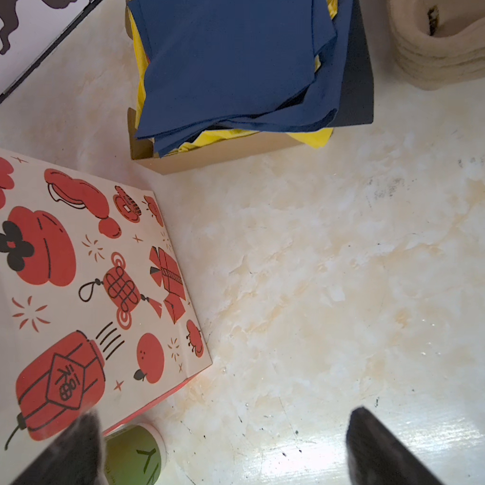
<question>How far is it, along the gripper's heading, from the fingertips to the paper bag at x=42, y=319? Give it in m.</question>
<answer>0.092 m in the pointing direction.</answer>
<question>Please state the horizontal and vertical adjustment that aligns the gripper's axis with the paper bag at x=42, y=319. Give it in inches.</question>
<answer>The in-plane displacement from the gripper axis to the paper bag at x=42, y=319 amounts to 4.1 in left and 1.4 in down.</answer>
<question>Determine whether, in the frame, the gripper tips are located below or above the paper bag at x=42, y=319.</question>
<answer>In the frame, the gripper tips are below the paper bag at x=42, y=319.</answer>
